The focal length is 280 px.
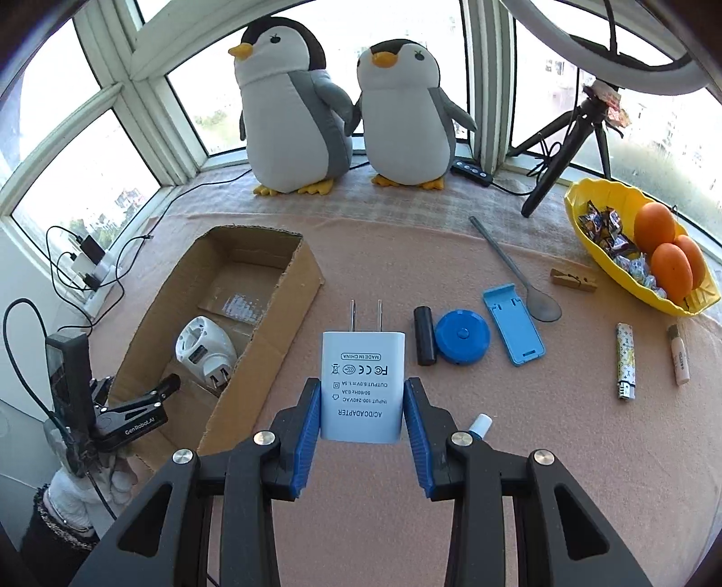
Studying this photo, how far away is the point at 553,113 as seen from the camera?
25.8 cm

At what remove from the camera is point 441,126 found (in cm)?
27.9

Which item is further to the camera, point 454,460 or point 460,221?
point 460,221

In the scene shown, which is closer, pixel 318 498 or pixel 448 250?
pixel 318 498

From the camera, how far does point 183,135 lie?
488mm

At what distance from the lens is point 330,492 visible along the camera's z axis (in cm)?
19.5

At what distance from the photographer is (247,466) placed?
0.202 feet

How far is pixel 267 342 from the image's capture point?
0.225m

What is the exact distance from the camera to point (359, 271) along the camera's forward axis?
30.3 centimetres

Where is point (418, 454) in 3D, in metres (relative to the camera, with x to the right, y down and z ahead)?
(0.018, 0.045, 0.080)

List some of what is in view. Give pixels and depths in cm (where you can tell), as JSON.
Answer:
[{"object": "blue round case", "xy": [462, 335], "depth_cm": 22.9}, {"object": "white AC adapter", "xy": [361, 378], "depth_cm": 10.6}, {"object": "spoon", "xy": [518, 281], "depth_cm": 25.9}, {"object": "black cylinder", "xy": [424, 335], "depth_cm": 23.5}, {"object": "small tube", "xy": [679, 356]}, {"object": "lighter", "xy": [625, 361]}]

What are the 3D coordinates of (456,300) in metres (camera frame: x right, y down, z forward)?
(0.092, -0.012, 0.263)

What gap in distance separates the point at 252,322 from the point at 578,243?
16.10 inches

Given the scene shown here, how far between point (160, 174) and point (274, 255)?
1.925ft

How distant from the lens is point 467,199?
338mm

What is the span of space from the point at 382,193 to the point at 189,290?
0.963 ft

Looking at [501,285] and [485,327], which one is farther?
[501,285]

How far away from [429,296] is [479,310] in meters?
0.052
